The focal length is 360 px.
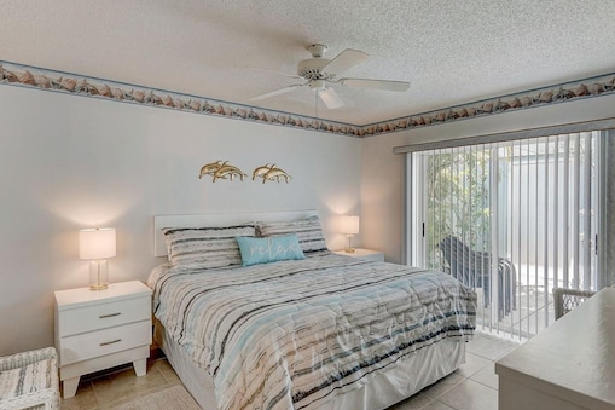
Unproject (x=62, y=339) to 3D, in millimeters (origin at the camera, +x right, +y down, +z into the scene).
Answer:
(-1708, 933, 2503)

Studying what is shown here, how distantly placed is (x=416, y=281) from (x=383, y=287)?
0.31 m

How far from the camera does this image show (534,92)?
3366mm

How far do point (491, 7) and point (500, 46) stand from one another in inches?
22.9

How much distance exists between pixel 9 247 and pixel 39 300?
48cm

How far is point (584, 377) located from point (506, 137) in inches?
121

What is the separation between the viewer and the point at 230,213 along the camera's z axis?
3.90 metres

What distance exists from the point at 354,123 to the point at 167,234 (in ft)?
9.56

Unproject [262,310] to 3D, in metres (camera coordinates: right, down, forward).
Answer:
(-0.26, 0.60, 2.05)

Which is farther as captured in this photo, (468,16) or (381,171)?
(381,171)

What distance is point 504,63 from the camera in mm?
2697

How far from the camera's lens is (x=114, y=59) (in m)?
2.65

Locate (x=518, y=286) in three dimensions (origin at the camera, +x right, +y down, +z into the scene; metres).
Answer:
(2.10, 0.80, 3.52)

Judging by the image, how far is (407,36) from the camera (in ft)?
7.40

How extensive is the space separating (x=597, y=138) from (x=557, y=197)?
22.8 inches

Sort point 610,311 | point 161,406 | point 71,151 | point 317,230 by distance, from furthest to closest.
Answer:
point 317,230 > point 71,151 > point 161,406 > point 610,311

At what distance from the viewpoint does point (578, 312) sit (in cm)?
149

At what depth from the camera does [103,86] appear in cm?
310

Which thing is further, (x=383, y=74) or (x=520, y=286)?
(x=520, y=286)

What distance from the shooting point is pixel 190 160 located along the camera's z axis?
11.9 ft

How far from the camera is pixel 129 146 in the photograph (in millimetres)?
3261

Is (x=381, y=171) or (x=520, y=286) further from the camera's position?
(x=381, y=171)

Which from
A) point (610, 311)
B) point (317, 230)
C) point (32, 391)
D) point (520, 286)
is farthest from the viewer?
point (317, 230)
